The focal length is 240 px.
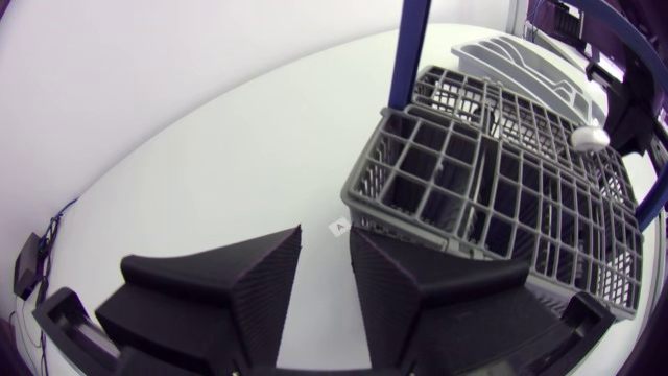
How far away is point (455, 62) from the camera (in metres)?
0.409

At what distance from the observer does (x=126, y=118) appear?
0.341m

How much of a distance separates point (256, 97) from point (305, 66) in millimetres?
130

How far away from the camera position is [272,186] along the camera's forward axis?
26.3 cm

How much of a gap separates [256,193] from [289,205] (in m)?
0.045

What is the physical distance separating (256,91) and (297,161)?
212 millimetres

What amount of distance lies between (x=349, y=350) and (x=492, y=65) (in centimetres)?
49.5

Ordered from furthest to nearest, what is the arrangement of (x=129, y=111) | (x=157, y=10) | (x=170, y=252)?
(x=129, y=111) > (x=157, y=10) > (x=170, y=252)

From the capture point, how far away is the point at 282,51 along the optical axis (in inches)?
18.37

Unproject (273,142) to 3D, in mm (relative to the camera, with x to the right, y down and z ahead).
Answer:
(-68, -37, 312)

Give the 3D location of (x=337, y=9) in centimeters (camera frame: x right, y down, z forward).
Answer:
(3.1, -37.7, 46.4)

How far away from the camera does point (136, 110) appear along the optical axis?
34.6 cm

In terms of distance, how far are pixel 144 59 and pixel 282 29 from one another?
287 mm

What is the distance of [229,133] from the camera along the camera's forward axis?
34.3cm

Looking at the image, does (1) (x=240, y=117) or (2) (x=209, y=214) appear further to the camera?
(1) (x=240, y=117)

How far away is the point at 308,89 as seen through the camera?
0.389m

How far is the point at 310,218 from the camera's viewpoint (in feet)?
0.757

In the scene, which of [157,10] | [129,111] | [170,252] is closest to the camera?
[170,252]

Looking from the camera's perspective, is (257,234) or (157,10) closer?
(257,234)

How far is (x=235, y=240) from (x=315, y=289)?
0.322 feet

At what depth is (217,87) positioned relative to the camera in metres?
0.434

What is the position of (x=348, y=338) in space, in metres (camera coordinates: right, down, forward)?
(0.019, 0.134, 0.153)

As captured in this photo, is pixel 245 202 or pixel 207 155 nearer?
pixel 245 202
